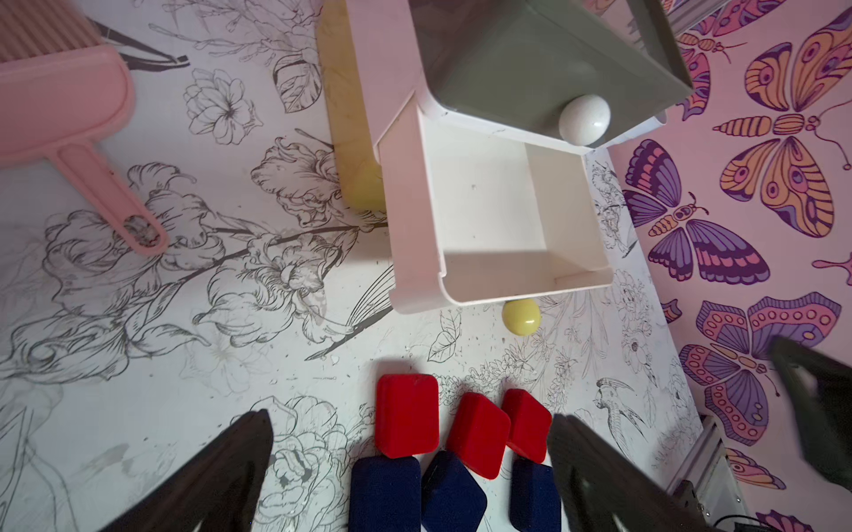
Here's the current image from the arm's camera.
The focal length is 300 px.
fingertip advance needed to reach the white knob at pixel column 584, row 121: 5.6 inches
the pink dustpan at pixel column 59, row 92 ahead of fingertips along the tool axis: 6.1 inches
the pink dustpan at pixel column 59, row 92 lateral side vs the fingertips: left
required lateral move for the white knob at pixel column 584, row 121: right
